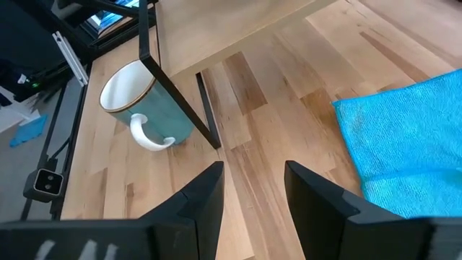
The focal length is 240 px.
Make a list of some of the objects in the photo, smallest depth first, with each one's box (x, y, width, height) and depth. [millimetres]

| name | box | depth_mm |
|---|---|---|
| blue cloth | [333, 69, 129, 149] | 257 |
| wooden shelf | [156, 0, 178, 83] | 265 |
| teal mug | [100, 60, 93, 91] | 332 |
| blue cloth | [9, 115, 39, 32] | 2468 |

